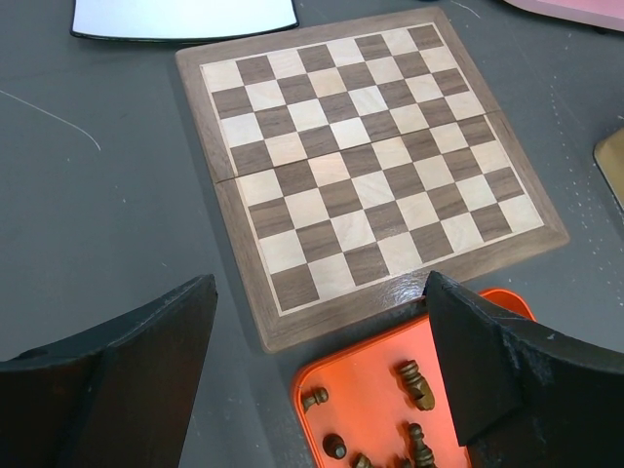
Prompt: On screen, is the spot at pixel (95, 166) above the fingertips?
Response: Yes.

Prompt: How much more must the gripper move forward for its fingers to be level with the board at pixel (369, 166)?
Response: 18.2cm.

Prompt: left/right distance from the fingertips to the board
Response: Right by 4.3cm.

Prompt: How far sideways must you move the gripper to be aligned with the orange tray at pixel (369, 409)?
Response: Right by 3.9cm.

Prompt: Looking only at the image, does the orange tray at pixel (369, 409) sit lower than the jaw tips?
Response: Yes.

